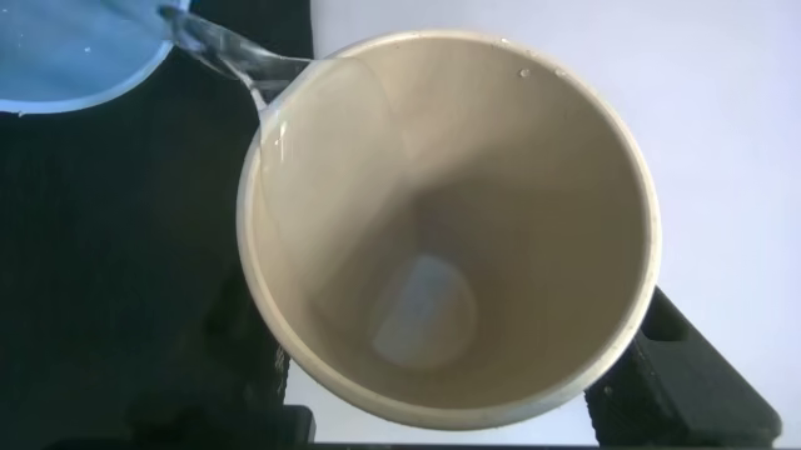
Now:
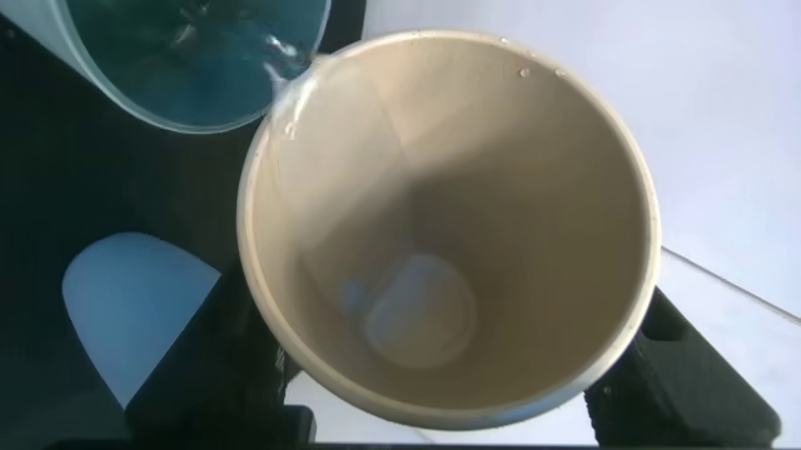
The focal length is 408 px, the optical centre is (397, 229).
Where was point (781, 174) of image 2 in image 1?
out of view
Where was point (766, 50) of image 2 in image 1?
out of view
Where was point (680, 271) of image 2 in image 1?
out of view
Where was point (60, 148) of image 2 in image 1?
out of view
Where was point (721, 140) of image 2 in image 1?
out of view
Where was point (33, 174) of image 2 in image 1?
out of view
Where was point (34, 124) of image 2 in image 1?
out of view
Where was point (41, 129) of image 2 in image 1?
out of view
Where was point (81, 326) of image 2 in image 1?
out of view
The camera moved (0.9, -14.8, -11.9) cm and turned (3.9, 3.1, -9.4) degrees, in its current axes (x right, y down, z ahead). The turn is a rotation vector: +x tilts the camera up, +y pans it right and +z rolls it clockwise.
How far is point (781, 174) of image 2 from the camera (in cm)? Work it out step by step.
Match in image 1: out of view, so can't triangulate
Estimated depth ≈ 23.3 cm
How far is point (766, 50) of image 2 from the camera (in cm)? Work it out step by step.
Match in image 1: out of view, so can't triangulate
Estimated depth ≈ 22.7 cm
